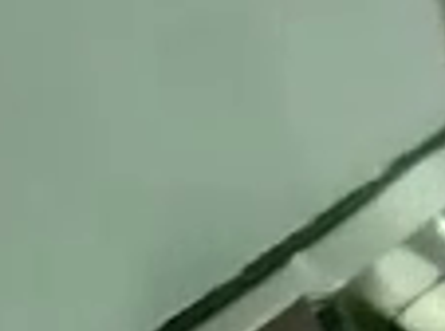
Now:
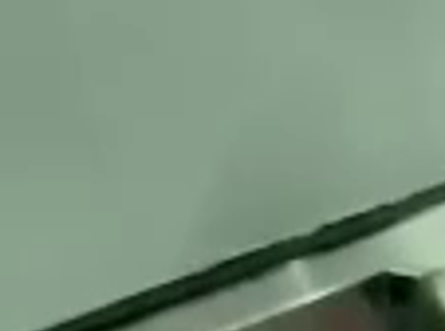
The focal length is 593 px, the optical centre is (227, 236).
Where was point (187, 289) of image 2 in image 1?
out of view
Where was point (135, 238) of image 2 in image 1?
[94, 320]
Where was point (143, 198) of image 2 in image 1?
[92, 288]
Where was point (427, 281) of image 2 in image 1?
[348, 287]
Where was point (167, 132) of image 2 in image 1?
[95, 232]
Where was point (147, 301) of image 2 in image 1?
out of view
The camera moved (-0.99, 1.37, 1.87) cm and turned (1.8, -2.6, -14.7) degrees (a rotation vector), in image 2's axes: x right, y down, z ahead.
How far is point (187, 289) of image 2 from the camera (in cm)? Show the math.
In image 1: out of view, so can't triangulate
Depth: about 10.7 cm
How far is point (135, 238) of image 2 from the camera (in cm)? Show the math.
In image 1: (94, 320)
Lens distortion: small
Without the rotation = (94, 320) rotated by (-1.8, 2.6, 14.7) degrees = (102, 305)
Disparity in y = 305 - 238 = 67 px
Pixels from centre = 305 - 236 = 69 px
Depth = (focal length * move down - pixels from centre * move ahead) / disparity = (593 * 1.37 - 69 * 1.87) / 67 = (812.41 - 129.03) / 67 = 683.38 / 67 = 10.2 cm
